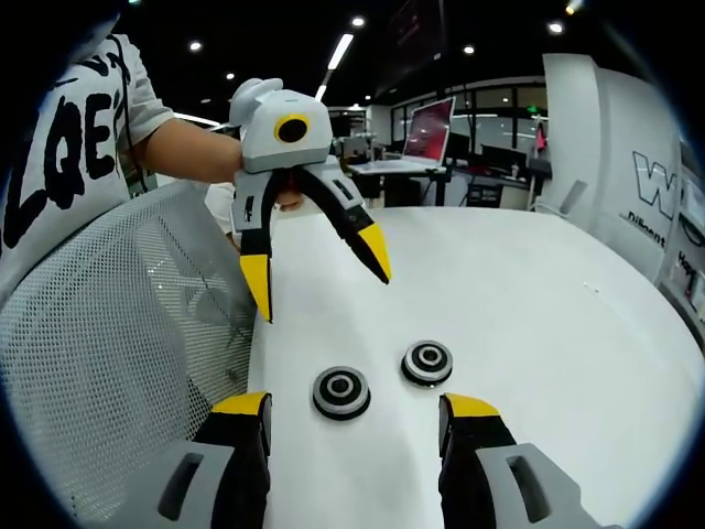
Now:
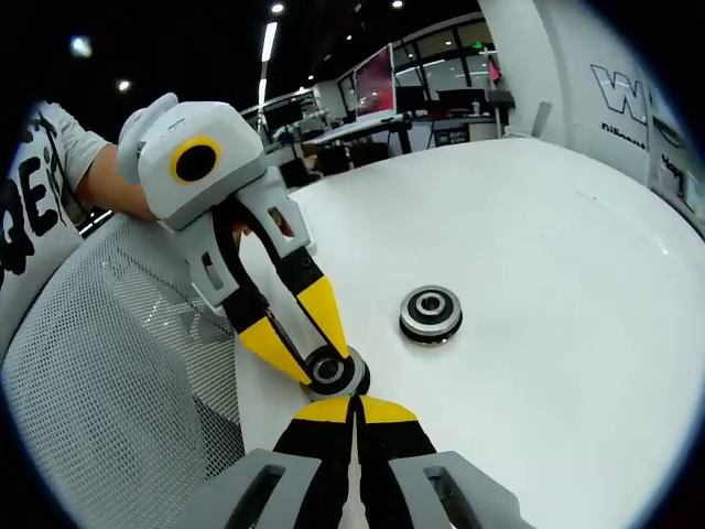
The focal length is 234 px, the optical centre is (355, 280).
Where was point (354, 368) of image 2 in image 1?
[360, 391]
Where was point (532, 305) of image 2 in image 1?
[511, 375]
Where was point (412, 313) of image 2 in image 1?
[414, 358]
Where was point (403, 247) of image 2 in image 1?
[418, 299]
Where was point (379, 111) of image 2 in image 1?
[426, 158]
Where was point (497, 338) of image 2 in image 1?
[475, 395]
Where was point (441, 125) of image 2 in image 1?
[477, 180]
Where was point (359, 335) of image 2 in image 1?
[368, 364]
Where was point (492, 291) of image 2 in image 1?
[482, 356]
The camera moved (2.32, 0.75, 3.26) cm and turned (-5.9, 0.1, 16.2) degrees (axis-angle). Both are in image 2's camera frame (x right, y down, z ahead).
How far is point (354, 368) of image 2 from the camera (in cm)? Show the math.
In image 1: (360, 391)
Lens distortion: too large to triangulate
Depth by eye ≈ 12.9 cm
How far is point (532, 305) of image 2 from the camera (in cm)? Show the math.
In image 1: (511, 375)
Lens distortion: too large to triangulate
Depth by eye ≈ 14.2 cm
